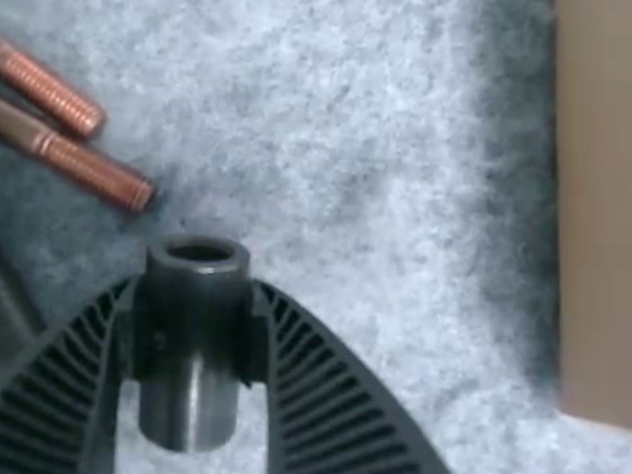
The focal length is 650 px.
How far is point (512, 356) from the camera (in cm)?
14.6
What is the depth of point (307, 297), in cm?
14.8
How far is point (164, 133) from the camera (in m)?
0.16
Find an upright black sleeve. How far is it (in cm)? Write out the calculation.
Position in the image: (193, 336)
Opposite edges: (173, 450), (199, 236)
Size in pixels = sqrt((199 - 173)**2 + (450 - 236)**2) = 216 px
Physical size ~ 3.9 cm
Distance = focal length * physical size / size in pixels = 650 * 3.9 / 216 = 11.7 cm
